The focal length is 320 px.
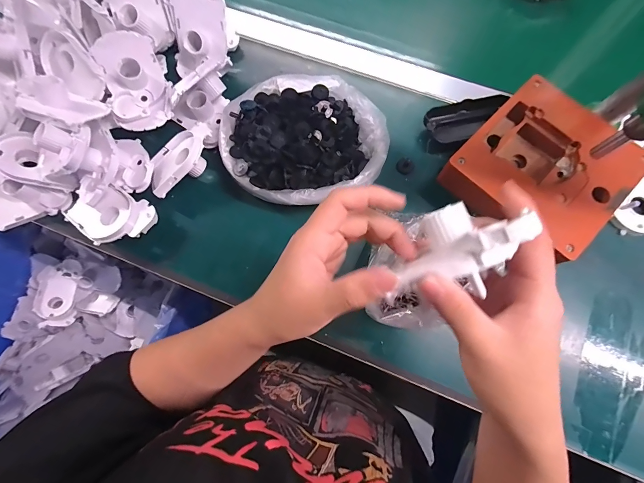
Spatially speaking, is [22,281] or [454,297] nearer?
[454,297]

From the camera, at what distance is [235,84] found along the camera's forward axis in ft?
1.453

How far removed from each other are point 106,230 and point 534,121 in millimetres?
488

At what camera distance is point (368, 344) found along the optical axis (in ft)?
1.169

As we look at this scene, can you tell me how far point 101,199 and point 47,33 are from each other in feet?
0.662

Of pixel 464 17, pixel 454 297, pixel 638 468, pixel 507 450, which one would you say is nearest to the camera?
pixel 454 297

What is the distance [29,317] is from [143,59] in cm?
59.8

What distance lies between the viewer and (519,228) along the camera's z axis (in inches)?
6.11

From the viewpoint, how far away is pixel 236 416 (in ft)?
0.746

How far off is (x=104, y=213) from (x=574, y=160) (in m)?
0.521

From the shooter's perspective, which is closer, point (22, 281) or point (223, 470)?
point (223, 470)

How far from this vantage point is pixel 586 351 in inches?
13.59

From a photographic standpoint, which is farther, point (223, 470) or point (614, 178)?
point (614, 178)

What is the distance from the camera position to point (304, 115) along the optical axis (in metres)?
0.375

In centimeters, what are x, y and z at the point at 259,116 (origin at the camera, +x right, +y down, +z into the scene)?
(-7.2, -14.5, 36.8)

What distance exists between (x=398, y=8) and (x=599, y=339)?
1884 millimetres

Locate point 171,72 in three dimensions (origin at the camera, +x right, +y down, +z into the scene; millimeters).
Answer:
(-202, -226, 425)

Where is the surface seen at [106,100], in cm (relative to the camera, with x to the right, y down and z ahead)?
(-25.8, -16.9, 38.0)

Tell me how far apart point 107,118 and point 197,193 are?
13.7 centimetres

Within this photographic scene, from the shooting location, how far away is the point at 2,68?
0.397 meters

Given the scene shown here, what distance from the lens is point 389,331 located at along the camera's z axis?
0.355 meters

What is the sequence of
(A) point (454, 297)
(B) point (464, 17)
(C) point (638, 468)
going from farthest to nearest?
(B) point (464, 17)
(C) point (638, 468)
(A) point (454, 297)

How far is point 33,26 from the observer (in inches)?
14.72
